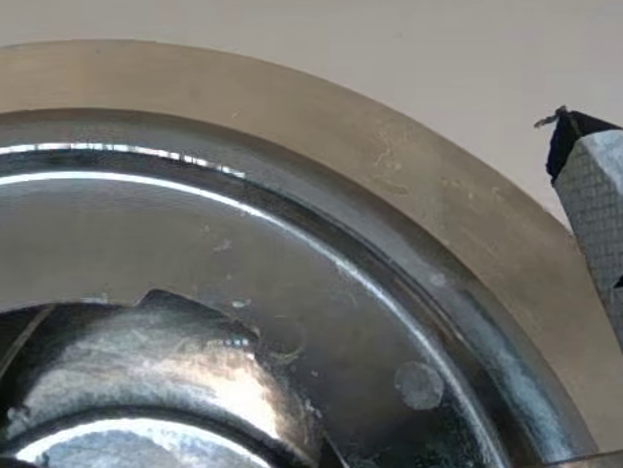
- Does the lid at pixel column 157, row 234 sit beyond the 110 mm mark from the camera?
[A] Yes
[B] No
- [A] Yes
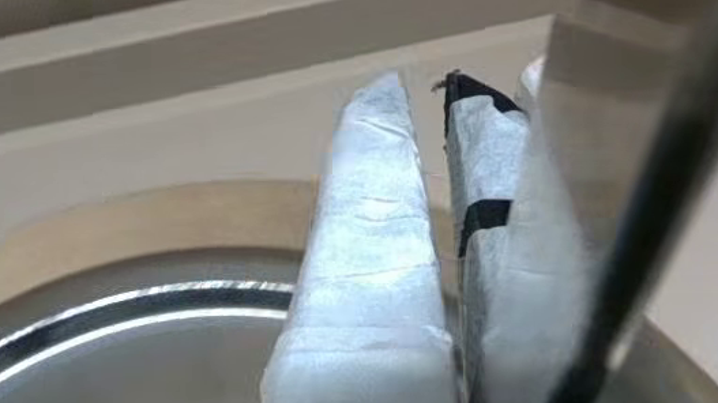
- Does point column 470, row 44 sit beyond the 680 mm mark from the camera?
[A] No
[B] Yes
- [A] No
